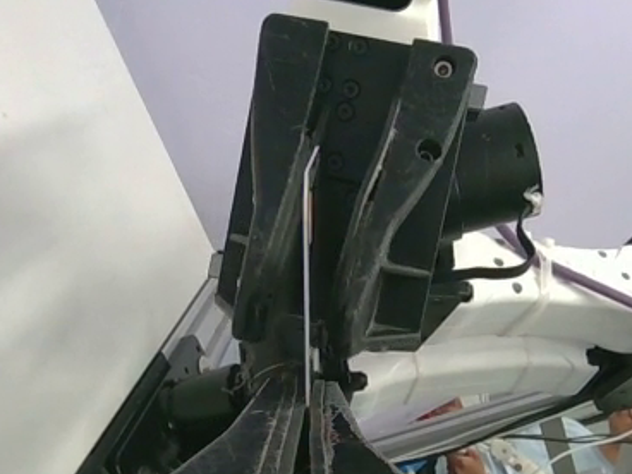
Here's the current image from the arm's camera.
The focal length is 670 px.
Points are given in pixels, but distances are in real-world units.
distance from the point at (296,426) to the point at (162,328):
0.472 m.
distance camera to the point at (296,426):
0.106 m.
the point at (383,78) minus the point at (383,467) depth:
0.147 m.
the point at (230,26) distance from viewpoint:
0.713 m.
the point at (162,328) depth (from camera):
0.559 m.
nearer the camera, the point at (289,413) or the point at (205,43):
The point at (289,413).
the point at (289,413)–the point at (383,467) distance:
0.027 m.
